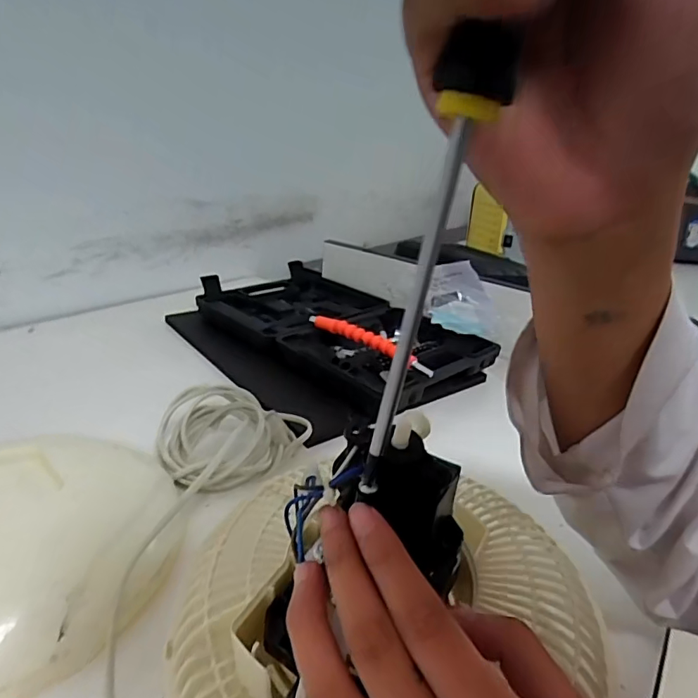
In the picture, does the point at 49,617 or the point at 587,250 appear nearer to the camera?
the point at 587,250

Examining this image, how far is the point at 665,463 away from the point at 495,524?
0.291 feet

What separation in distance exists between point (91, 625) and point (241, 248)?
710 mm

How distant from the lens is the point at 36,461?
12.57 inches

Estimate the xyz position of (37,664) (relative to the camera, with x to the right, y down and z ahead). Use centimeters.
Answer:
(-14.7, 14.8, 23.8)

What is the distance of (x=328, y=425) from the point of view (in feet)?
1.525

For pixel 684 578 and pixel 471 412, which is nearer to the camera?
pixel 684 578

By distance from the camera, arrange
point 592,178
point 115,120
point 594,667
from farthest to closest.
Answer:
1. point 115,120
2. point 594,667
3. point 592,178

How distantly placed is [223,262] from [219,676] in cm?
71.8

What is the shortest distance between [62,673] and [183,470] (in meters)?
0.145

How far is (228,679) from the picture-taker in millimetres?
218

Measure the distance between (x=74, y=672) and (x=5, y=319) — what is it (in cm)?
49.7

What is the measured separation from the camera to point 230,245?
865 mm

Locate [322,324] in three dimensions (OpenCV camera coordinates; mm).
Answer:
(-30, -28, 580)

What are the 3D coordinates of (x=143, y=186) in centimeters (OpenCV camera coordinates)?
(-26.7, -21.1, 65.8)

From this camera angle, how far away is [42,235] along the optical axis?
2.007 ft

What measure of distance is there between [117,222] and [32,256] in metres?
0.108

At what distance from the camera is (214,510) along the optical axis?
364mm

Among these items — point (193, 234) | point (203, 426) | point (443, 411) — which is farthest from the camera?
point (193, 234)

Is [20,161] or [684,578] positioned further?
[20,161]

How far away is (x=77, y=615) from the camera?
0.252 meters

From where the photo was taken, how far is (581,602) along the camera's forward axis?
9.74 inches

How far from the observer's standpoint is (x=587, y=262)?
0.564 ft
